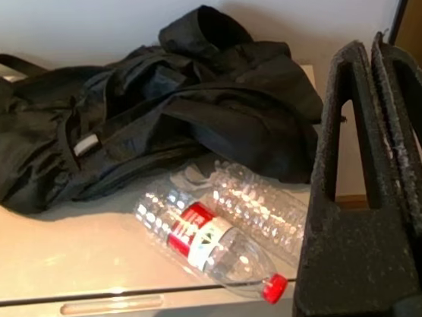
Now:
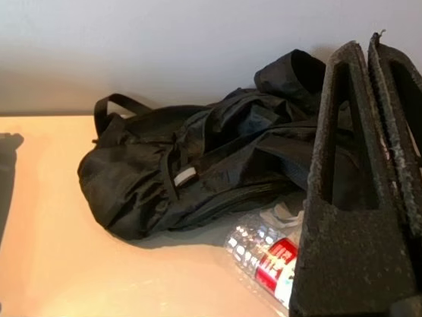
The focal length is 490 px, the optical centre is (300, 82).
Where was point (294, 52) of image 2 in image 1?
[201, 8]
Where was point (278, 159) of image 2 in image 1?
[187, 123]
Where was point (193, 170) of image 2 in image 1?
[94, 138]
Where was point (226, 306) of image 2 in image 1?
[138, 273]
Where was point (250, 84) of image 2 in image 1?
[154, 41]
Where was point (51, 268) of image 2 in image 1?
out of view
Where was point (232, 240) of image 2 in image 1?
[141, 207]
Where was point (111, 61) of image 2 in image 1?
out of view
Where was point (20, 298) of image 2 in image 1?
out of view
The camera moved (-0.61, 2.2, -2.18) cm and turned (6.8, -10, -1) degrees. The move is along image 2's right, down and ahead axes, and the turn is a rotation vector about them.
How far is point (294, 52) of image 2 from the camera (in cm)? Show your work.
In image 1: (201, 8)
Lens distortion: small
Corrected for the turn = (201, 8) rotated by (-6.8, 10, 1) degrees = (289, 67)
Shift in y = 67 - 52 = 15 px
Pixels from centre = 67 - 82 = -15 px
Depth = (focal length * move down - pixels from centre * move ahead) / shift = (490 * 2.2 - (-15) * (-2.18)) / 15 = (1078 - 32.7) / 15 = 1045.3 / 15 = 69.7 cm
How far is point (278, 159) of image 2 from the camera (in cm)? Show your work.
In image 1: (187, 123)
Lens distortion: small
Corrected for the turn = (187, 123) rotated by (-6.8, 10, 1) degrees = (272, 180)
Shift in y = 180 - 159 = 21 px
Pixels from centre = 180 - 82 = 98 px
Depth = (focal length * move down - pixels from centre * move ahead) / shift = (490 * 2.2 - 98 * (-2.18)) / 21 = (1078 - (-213.64)) / 21 = 1291.64 / 21 = 61.5 cm
